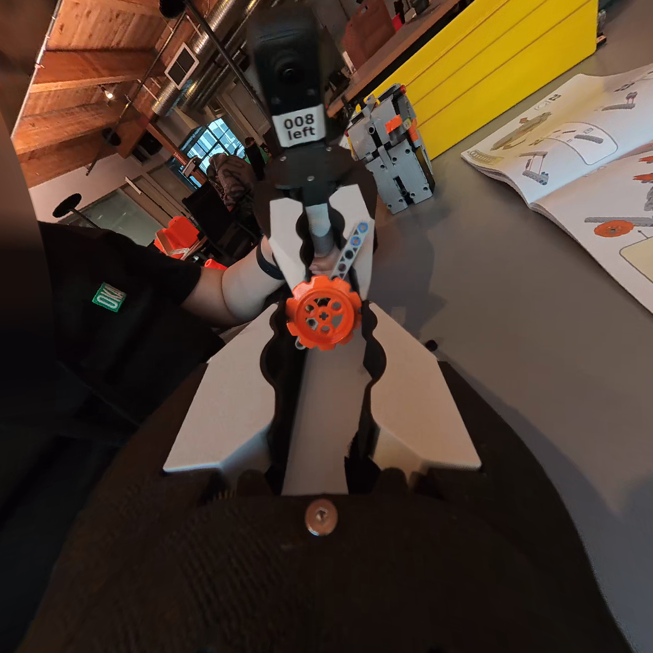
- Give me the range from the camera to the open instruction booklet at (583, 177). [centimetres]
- 20.0 centimetres
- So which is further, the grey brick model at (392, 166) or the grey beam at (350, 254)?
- The grey brick model
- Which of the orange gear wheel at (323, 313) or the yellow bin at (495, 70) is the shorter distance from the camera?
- The orange gear wheel
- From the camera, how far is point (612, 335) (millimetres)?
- 134 millimetres
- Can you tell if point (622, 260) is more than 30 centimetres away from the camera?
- No
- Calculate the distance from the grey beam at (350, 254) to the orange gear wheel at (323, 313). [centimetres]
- 4.0 centimetres
